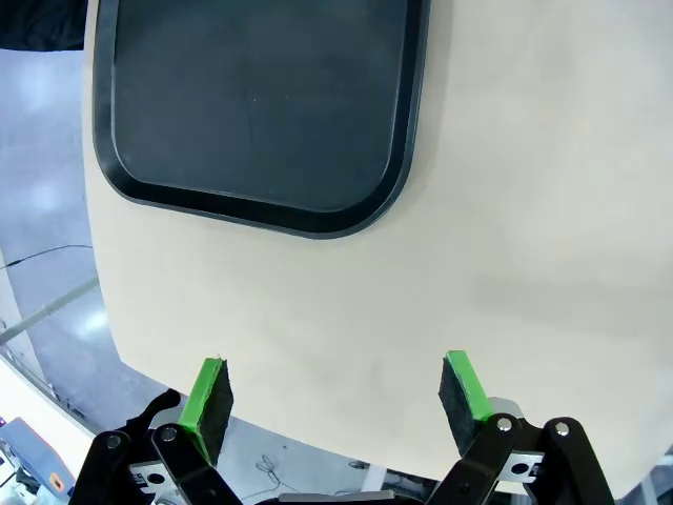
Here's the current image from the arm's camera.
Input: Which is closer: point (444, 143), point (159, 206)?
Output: Point (444, 143)
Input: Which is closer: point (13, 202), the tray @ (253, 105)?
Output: The tray @ (253, 105)
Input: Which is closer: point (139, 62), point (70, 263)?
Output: Point (139, 62)
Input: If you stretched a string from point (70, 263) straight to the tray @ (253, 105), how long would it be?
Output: 207.1 centimetres
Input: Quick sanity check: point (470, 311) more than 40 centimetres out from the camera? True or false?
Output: False
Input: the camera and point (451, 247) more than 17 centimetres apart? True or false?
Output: True
